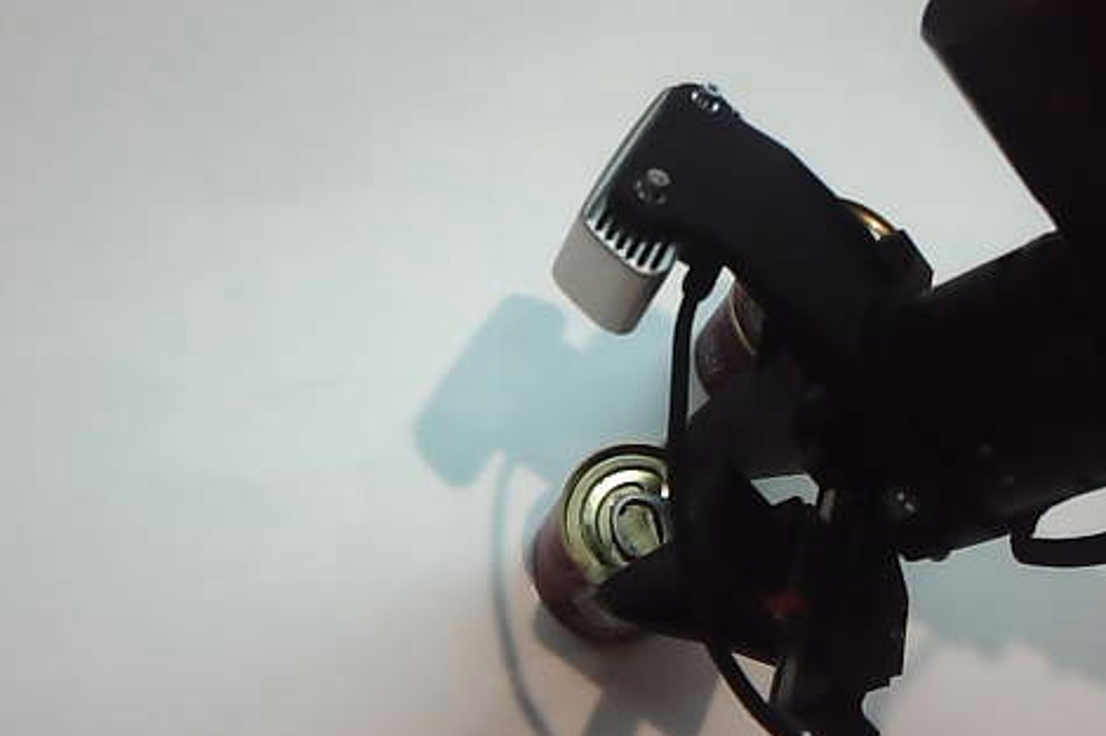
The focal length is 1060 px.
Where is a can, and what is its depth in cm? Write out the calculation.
Pixel: (608, 520)
Edges: (570, 629), (635, 445)
Size in the image = √((635 − 570)² + (629 − 445)²) = 195 px
Physical size ≈ 6.0 cm
Depth = focal length × physical size ÷ size in the image = 1060 × 6.0 ÷ 195 = 32.6 cm
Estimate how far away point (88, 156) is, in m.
0.362
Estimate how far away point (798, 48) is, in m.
0.523
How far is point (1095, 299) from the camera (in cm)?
20.7
